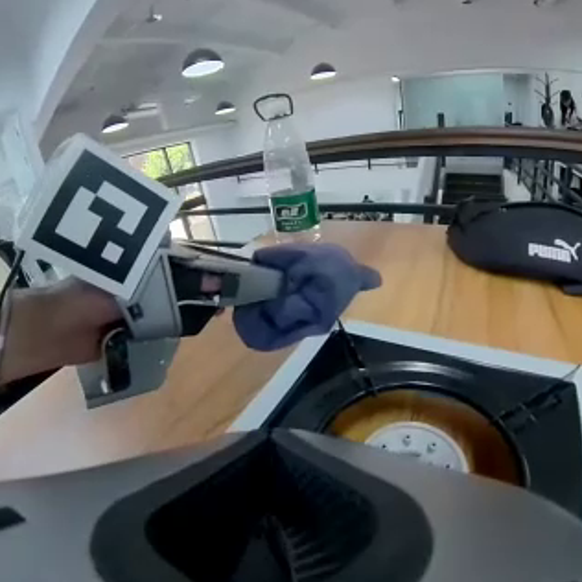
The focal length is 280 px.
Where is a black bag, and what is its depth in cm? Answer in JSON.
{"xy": [490, 242], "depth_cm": 41.3}
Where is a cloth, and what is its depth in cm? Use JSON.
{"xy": [323, 279], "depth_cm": 24.6}
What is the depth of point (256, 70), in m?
5.001
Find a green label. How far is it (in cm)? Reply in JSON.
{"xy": [295, 212], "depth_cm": 49.9}
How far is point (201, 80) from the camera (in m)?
4.725
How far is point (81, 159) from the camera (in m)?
0.111
